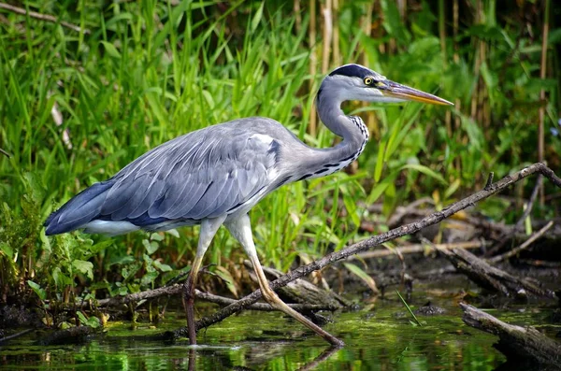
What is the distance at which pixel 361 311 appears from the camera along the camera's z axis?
34.7ft

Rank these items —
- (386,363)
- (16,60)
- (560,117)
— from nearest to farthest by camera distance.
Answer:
(386,363)
(16,60)
(560,117)

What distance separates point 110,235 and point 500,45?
7.33 m

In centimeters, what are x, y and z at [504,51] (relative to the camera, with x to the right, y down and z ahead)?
(199, -119, 1605)

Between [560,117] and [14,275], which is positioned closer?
[14,275]

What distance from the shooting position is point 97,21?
13.7 m

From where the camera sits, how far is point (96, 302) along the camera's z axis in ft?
31.3

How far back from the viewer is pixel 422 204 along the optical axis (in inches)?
578

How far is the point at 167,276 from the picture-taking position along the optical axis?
33.8ft

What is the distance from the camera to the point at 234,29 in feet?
51.1

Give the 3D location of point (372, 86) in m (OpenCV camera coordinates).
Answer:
(0.52, -0.56, 10.22)

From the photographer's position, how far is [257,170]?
9437mm

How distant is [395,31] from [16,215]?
602 cm

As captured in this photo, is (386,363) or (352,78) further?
(352,78)

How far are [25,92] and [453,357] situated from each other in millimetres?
3652

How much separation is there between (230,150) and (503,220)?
5.47 m

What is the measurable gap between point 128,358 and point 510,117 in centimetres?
857

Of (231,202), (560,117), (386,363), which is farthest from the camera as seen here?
(560,117)

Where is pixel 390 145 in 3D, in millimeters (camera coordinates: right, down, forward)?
(697, -255, 11469)

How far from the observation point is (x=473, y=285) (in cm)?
1241

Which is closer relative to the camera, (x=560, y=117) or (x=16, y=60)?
(x=16, y=60)

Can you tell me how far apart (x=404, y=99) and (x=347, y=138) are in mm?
483

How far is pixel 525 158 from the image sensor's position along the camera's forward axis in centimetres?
1647
